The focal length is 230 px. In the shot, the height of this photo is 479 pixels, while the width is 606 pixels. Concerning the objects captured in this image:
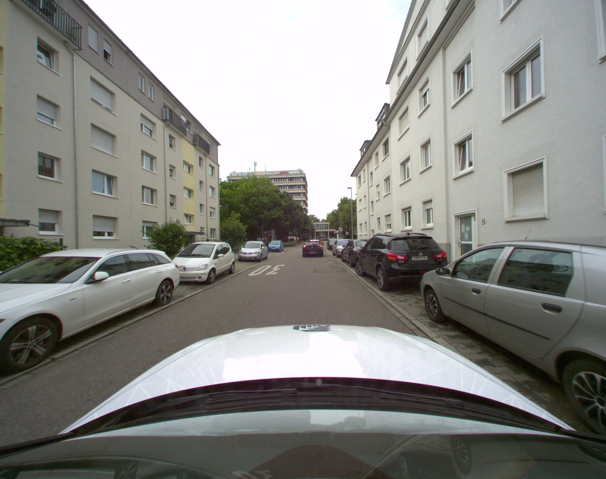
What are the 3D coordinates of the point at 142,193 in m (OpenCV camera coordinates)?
(-12.67, -3.56, 18.44)

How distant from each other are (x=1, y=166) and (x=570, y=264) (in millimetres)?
17348

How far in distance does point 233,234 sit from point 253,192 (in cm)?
1737

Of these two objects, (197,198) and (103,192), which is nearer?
(103,192)

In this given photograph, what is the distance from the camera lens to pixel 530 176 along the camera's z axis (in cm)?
635

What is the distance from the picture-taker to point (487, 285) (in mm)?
2712

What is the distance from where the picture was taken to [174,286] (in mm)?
6406

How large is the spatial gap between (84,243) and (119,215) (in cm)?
311

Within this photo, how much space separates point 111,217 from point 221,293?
13555 millimetres

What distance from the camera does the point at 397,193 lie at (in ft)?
52.5

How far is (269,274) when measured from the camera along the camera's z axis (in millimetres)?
10213

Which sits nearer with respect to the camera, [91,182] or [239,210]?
[91,182]

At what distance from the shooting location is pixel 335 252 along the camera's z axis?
18711 mm

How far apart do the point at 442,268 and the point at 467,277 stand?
36 cm

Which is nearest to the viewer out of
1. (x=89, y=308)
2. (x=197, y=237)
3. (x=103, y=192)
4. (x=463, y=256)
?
(x=463, y=256)

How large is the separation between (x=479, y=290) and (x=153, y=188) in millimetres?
22585

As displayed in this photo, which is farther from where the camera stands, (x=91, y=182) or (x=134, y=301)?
(x=91, y=182)

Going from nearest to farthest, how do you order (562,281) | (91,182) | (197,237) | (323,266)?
(562,281)
(323,266)
(91,182)
(197,237)

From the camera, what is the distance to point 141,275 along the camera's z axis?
5178 millimetres

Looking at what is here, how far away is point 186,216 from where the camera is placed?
25595mm

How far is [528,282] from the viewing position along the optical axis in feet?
8.25

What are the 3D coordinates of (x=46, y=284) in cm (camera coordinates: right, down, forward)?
(-399, 69, 368)

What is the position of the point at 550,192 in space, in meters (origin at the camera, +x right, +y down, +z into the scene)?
(6.30, -1.17, 5.67)
